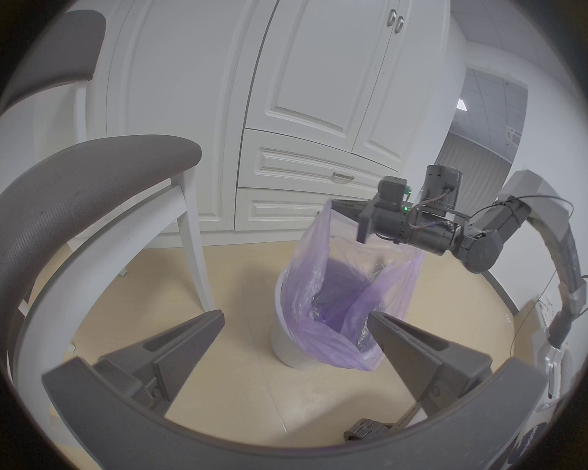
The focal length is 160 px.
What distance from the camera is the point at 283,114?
0.388 m

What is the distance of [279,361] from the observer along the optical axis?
0.349 metres

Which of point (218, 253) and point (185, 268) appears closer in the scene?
point (185, 268)

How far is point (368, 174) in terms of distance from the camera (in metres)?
0.641

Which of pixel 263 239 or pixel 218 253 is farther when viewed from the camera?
pixel 263 239

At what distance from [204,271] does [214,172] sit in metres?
0.297

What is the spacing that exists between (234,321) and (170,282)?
0.834 feet

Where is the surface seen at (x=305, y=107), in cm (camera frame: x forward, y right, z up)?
(39.2, 3.7, 38.1)

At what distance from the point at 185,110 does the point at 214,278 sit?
51.2cm

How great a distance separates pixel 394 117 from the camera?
0.491 meters

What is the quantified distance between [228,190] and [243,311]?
38.3 centimetres

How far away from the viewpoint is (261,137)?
40.8 cm

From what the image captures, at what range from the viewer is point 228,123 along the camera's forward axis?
1.157 feet

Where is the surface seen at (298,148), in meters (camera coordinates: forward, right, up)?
(0.468, 0.016, 0.280)

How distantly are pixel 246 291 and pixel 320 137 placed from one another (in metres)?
0.567

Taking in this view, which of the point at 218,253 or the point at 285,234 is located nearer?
the point at 218,253

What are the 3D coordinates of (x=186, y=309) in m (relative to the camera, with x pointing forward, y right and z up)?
(0.389, -0.316, -0.218)

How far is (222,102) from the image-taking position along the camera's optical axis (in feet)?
1.017

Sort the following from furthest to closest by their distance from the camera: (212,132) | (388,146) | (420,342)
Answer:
(388,146) > (212,132) > (420,342)

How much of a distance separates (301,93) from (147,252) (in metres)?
0.769

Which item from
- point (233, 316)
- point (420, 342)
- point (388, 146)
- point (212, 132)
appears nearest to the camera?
point (420, 342)

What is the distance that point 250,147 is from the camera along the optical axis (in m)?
0.417

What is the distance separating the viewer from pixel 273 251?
2.225 feet
